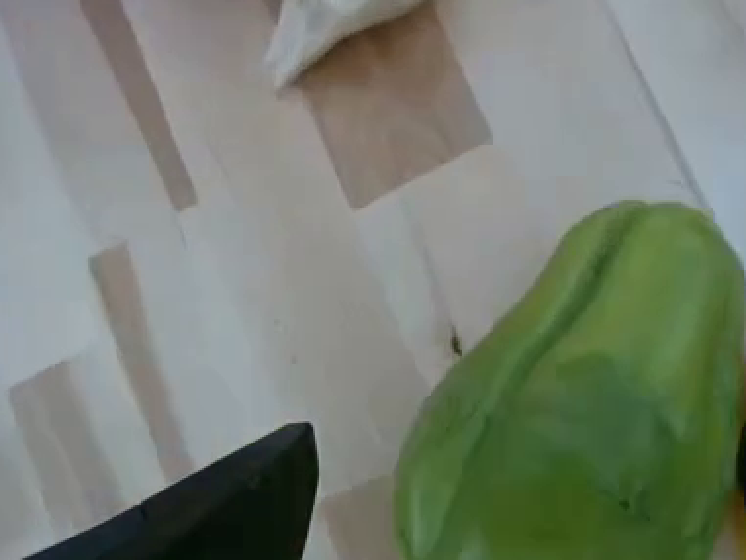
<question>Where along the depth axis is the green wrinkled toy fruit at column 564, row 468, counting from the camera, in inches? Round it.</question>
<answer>5</answer>
